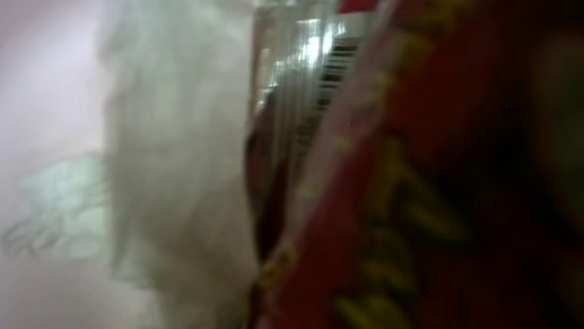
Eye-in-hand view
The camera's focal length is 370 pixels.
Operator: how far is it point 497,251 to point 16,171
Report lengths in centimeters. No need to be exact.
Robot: ~11 cm.
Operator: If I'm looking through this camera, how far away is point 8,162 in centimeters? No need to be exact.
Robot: ~9 cm.
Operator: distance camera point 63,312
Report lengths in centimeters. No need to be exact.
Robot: ~10 cm.
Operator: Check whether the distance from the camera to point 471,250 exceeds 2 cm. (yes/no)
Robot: Yes.
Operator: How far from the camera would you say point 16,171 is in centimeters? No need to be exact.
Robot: ~9 cm.
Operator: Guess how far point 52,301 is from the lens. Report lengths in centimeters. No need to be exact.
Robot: ~10 cm.
